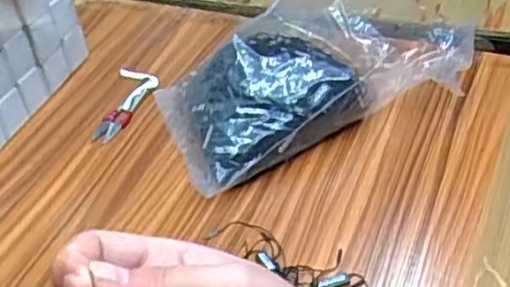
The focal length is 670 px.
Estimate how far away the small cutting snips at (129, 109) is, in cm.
70.9
